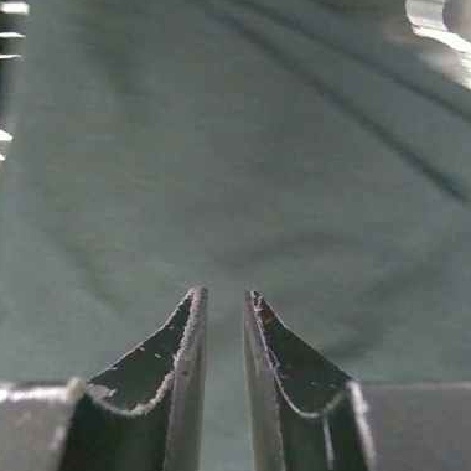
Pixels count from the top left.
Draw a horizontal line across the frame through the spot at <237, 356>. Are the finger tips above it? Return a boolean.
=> true
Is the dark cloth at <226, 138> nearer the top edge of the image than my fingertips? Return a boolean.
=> true
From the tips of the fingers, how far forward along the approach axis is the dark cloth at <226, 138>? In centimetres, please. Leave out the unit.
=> 6.1
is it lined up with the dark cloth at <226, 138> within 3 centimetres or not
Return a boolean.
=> true
